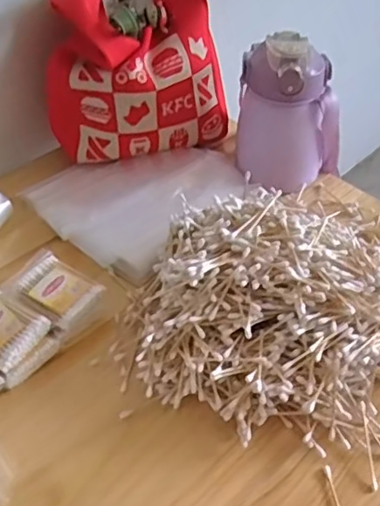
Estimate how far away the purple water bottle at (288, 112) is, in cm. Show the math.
Edges: (288, 31), (288, 192)
Real size ≈ 19.2 cm
Size in the image = 192 − 31 = 161 px
Focal length ≈ 590 px
Distance from the camera = focal length × real size / size in the image = 590 × 19.2 / 161 = 70.4 cm
